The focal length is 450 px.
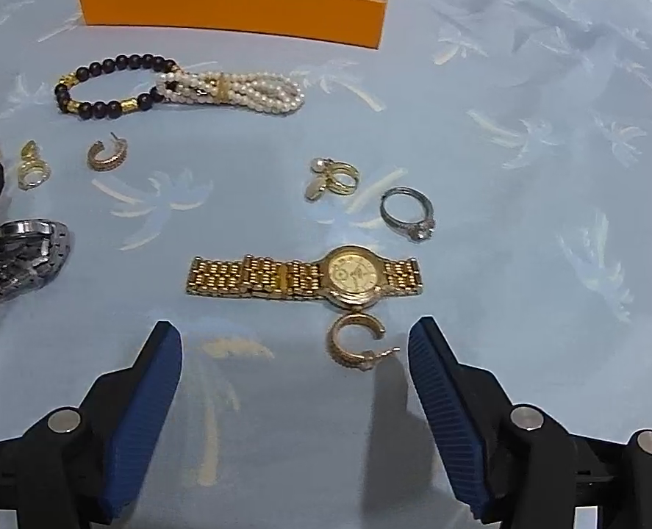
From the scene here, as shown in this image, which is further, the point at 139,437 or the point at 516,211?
the point at 516,211

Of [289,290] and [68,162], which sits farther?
[68,162]

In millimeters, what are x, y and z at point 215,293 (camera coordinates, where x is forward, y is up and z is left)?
(146, -10, 36)

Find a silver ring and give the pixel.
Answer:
[409, 213]

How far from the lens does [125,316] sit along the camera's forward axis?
0.454 ft

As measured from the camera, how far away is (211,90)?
0.643ft

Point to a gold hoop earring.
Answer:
(353, 345)

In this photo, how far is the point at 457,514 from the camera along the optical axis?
111 millimetres

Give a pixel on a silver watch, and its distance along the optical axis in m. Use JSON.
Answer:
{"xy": [23, 261], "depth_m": 0.135}

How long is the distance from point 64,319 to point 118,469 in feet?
0.280

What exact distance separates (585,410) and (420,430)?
5.9 centimetres

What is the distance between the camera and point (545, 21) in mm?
279

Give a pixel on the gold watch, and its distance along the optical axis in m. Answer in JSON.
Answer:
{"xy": [353, 272], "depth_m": 0.150}

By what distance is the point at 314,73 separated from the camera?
22.5 centimetres

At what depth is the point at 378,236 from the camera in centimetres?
16.6

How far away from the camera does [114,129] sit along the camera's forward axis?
19.1cm

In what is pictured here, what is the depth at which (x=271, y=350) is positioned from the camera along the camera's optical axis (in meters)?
0.137

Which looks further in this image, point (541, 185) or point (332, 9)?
point (332, 9)

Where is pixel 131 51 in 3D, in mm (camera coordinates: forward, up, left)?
(232, 126, 116)

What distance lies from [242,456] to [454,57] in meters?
0.242

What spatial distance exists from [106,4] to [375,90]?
0.622 ft
